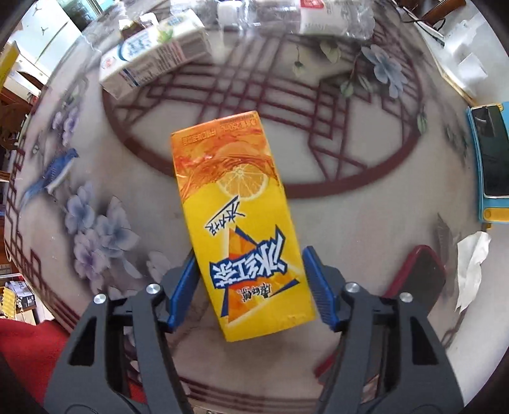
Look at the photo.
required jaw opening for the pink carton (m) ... Not visible.
